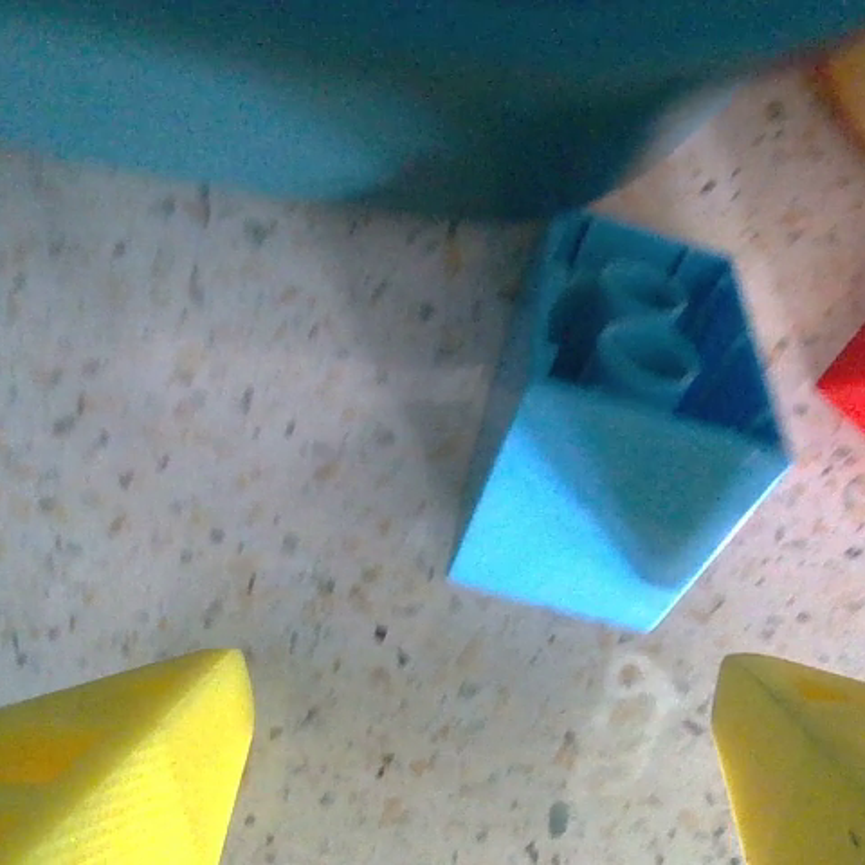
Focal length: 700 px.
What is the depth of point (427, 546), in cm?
11.2
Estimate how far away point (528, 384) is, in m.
0.077
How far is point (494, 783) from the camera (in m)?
0.111
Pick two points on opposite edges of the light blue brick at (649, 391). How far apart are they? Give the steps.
Actual size ≈ 5.9 cm
Opposite edges: (585, 617), (692, 245)
Apparent size = √((692 − 585)² + (617 − 245)²) = 387 px
